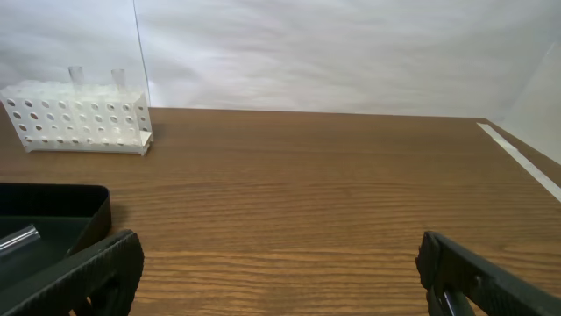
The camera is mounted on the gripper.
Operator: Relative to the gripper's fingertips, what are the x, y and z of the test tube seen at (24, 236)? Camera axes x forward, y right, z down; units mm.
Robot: 195, -264, 48
